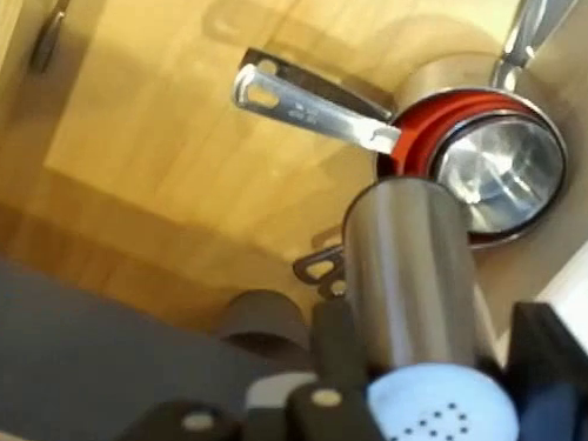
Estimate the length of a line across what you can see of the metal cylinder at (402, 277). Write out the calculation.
Actual size ≈ 2.7 cm
Edge pixels: (347, 288), (473, 264)
Apparent size = √((473 - 347)² + (288 - 264)²) = 128 px
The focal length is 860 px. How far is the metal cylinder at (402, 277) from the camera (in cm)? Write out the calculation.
Depth = focal length × actual size / apparent size = 860 × 2.7 / 128 = 18.1 cm
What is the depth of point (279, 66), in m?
0.37
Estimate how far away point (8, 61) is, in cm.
33.7
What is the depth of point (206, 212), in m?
0.47
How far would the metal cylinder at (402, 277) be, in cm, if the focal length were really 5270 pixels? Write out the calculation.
Depth = focal length × actual size / apparent size = 5270 × 2.7 / 128 = 111.2 cm
